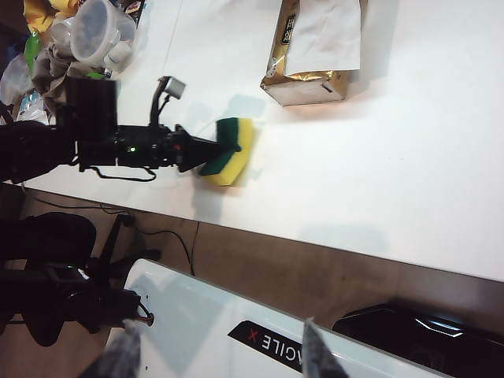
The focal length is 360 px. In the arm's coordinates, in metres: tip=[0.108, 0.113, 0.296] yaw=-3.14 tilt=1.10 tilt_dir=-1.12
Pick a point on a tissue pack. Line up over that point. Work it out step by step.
Tissue pack: at (310, 87)
Spot straight below the gripper: (469, 337)
Offset right in the image ≈ -0.108 m
Offset up in the image ≈ 0.267 m
Image right, in the arm's axes = (cos(yaw), sin(yaw)) = (cos(-3.14), sin(-3.14)) = (-1.000, -0.002)
Image up, in the arm's axes = (-sin(yaw), cos(yaw)) = (0.002, -1.000)
Move = offset right · image right + offset up · image up = -0.108 · (-1.000, -0.002) + 0.267 · (0.002, -1.000) = (0.109, -0.267) m
Goal = tip + move = (0.108, 0.113) + (0.109, -0.267) = (0.217, -0.154) m
Length of the move = √(0.109² + (-0.267)²) = 0.288 m
Lined up before the move (within 0.02 m)? 0.288 ≥ 0.02, so no
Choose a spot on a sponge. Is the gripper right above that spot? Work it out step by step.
Sponge: at (221, 171)
Spot straight below the gripper: (469, 337)
Offset right in the image ≈ -0.276 m
Offset up in the image ≈ 0.214 m
Image right, in the arm's axes = (cos(yaw), sin(yaw)) = (cos(-3.14), sin(-3.14)) = (-1.000, -0.002)
Image up, in the arm's axes = (-sin(yaw), cos(yaw)) = (0.002, -1.000)
Move = offset right · image right + offset up · image up = -0.276 · (-1.000, -0.002) + 0.214 · (0.002, -1.000) = (0.276, -0.213) m
Goal = tip + move = (0.108, 0.113) + (0.276, -0.213) = (0.384, -0.100) m
Length of the move = √(0.276² + (-0.213)²) = 0.349 m
Lined up (within 0.02 m)? 0.349 ≥ 0.02, so no
